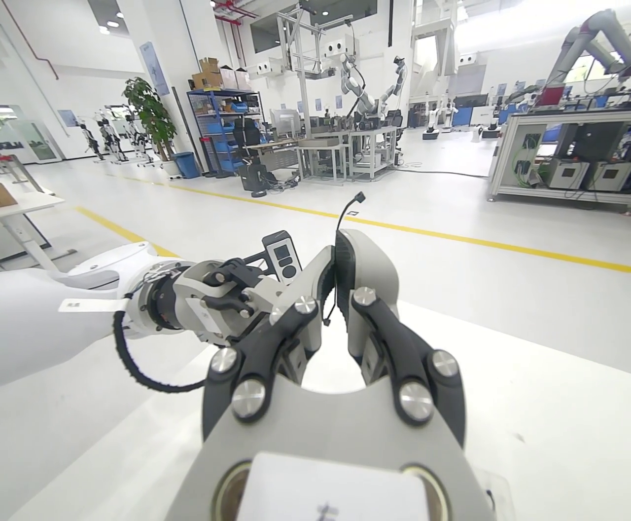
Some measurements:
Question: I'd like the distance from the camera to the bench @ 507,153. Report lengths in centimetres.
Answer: 247.1 centimetres

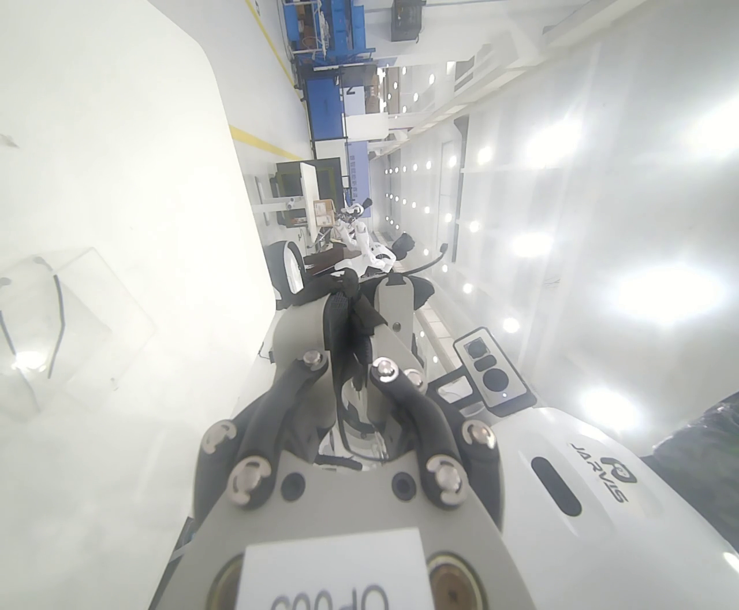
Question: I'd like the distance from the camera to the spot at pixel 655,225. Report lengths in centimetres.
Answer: 280.3 centimetres

